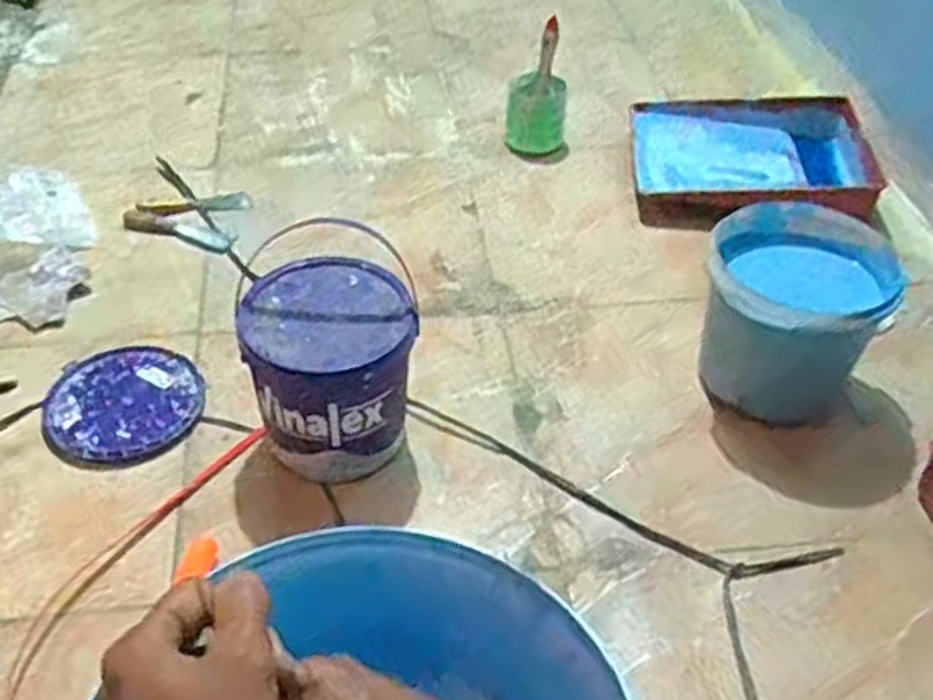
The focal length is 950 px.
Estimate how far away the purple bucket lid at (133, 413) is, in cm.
116.2
